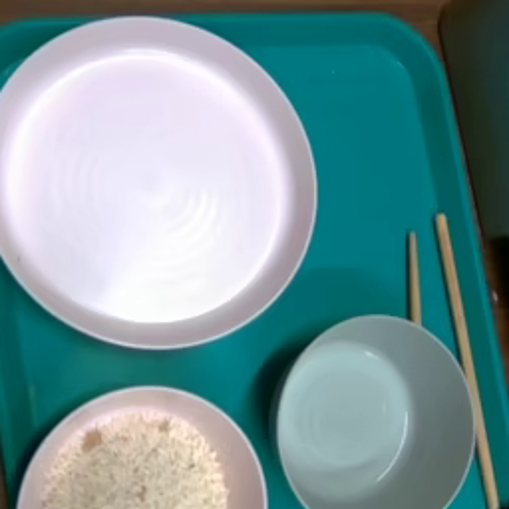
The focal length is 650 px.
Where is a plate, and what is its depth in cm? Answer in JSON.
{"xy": [148, 189], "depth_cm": 36.9}
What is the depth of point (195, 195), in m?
0.376
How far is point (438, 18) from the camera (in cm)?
45.0
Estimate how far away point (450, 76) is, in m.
0.446
